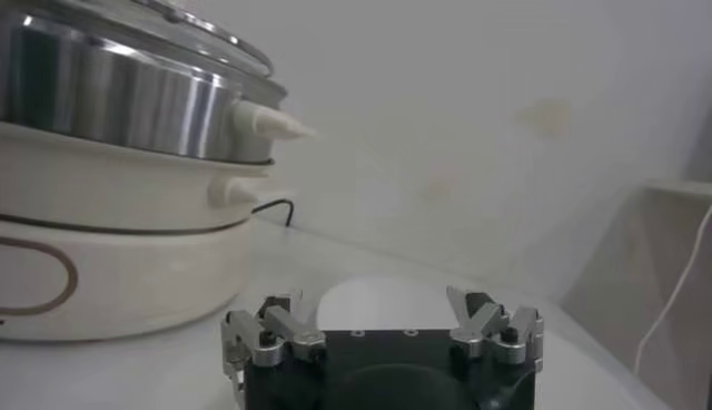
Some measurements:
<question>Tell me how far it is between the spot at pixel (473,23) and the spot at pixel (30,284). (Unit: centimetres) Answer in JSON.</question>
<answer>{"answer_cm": 66.7}</answer>
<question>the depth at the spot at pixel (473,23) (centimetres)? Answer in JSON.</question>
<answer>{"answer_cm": 62.3}</answer>
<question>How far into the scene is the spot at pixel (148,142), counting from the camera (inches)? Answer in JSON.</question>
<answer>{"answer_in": 9.6}</answer>
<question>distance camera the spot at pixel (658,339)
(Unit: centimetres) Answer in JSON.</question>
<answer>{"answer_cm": 64.1}</answer>
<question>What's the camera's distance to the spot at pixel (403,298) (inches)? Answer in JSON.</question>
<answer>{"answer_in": 18.9}</answer>
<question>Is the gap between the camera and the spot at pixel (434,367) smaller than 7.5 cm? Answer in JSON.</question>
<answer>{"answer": false}</answer>
